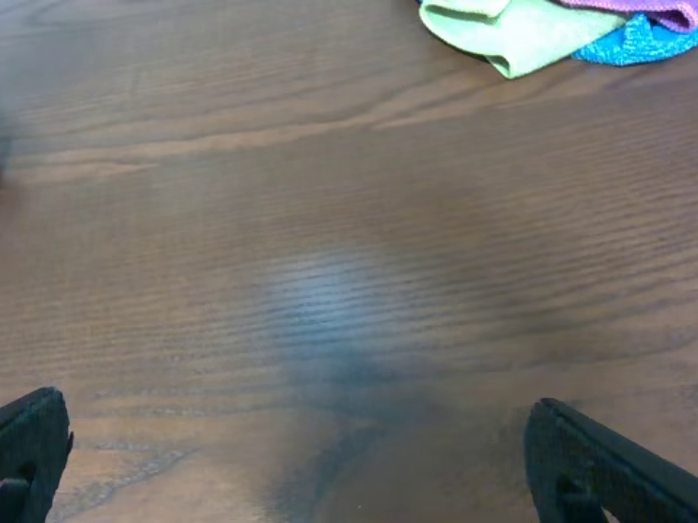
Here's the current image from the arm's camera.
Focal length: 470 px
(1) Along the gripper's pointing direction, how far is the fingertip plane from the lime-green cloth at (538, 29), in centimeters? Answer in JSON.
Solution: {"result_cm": 26.2}
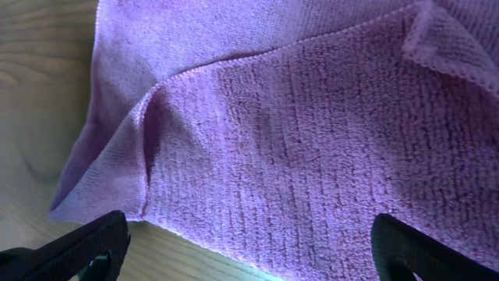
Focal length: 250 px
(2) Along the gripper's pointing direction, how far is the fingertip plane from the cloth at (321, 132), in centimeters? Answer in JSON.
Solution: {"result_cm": 4.0}
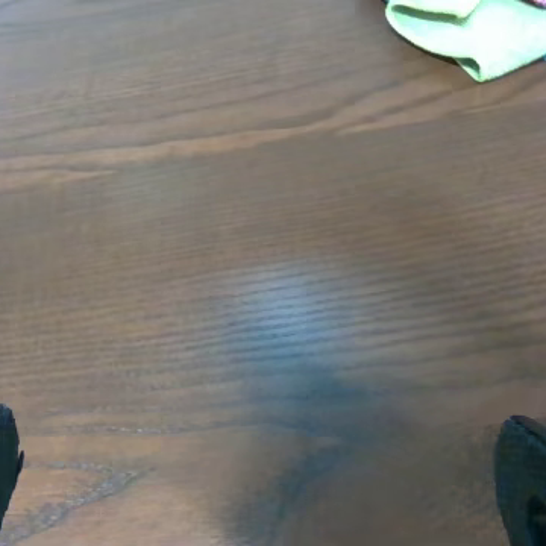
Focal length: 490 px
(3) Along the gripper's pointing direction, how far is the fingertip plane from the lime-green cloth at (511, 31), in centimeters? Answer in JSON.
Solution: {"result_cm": 26.1}
